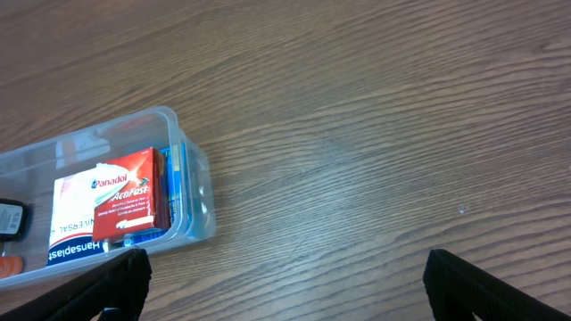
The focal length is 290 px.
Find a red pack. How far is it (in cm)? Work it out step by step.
Pixel: (131, 201)
Edges: (95, 197), (163, 190)
Apparent size = √((163 - 95)² + (197 - 190)²) = 68 px
Actual size ≈ 7.0 cm
Depth = focal length · actual size / apparent size = 290 · 7.0 / 68 = 29.9 cm
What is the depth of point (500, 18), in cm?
35.4
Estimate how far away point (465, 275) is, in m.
0.073
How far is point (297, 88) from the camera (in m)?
0.377
